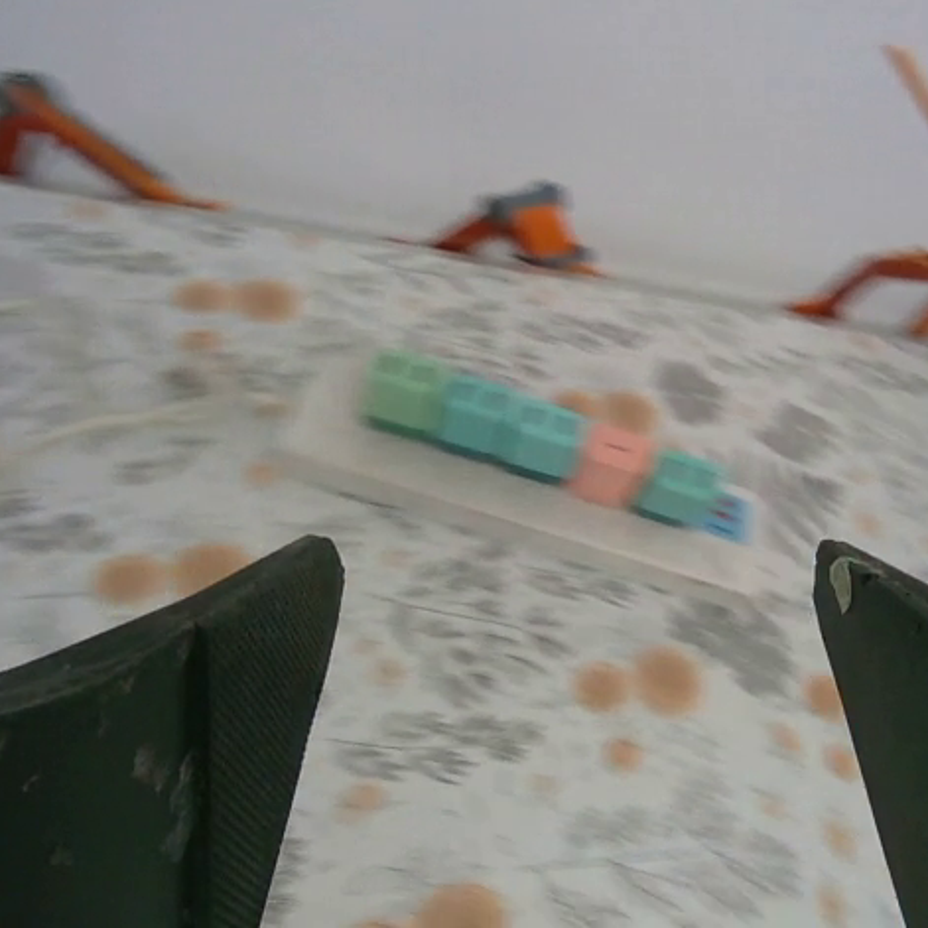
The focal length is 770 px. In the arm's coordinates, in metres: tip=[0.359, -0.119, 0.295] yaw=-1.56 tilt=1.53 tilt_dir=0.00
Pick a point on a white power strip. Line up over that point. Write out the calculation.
White power strip: at (328, 450)
Going straight down, the gripper lands at: (407, 848)
Error right in the picture ≈ -0.078 m
Error up in the picture ≈ 0.201 m
Picture right, in the arm's axes = (cos(yaw), sin(yaw)) = (cos(-1.56), sin(-1.56)) = (0.011, -1.000)
Picture up, in the arm's axes = (-sin(yaw), cos(yaw)) = (1.000, 0.011)
Move = error right × picture right + error up × picture up = -0.078 × (0.011, -1.000) + 0.201 × (1.000, 0.011) = (0.200, 0.080) m
Goal = tip + move = (0.359, -0.119) + (0.200, 0.080) = (0.559, -0.039) m
Distance to move = √(0.200² + 0.080²) = 0.215 m
Lined up to begin with (within 0.02 m)? 0.215 ≥ 0.02, so no
